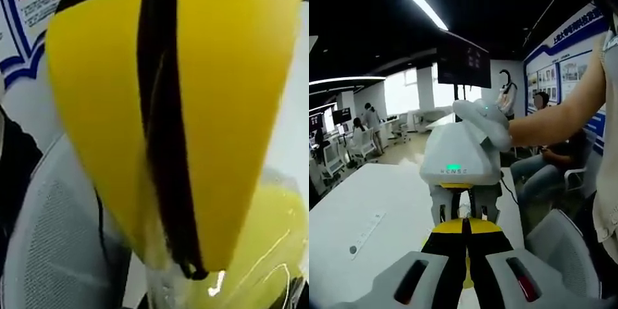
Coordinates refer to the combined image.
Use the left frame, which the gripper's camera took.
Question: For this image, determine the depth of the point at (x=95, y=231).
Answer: 358mm

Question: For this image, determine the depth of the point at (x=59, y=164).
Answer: 331mm

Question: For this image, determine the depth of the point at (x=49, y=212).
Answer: 309mm

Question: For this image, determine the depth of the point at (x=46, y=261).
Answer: 284mm

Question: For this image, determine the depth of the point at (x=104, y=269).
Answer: 346mm

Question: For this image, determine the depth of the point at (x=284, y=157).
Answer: 385mm

